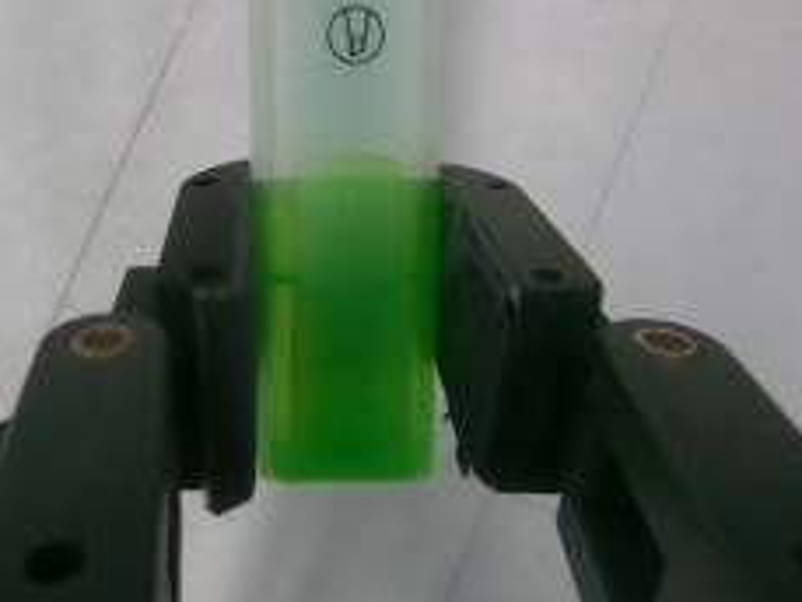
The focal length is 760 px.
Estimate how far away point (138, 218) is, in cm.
15.4
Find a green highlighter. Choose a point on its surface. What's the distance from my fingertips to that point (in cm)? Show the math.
Where the fingertips would meet: at (324, 268), depth ≈ 10.8 cm
Green highlighter: at (344, 145), depth ≈ 9.0 cm
Forward = object depth - fingertip depth = 9.0 - 10.8 = -1.8 cm
Right of the fingertips ≈ 0.2 cm
Down from the fingertips ≈ -1.4 cm
Straight-line distance = sqrt(forward^2 + right^2 + down^2) = sqrt((-1.8)^2 + 0.2^2 + (-1.4)^2) = 2.3 cm
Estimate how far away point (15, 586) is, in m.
0.05
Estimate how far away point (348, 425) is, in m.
0.09
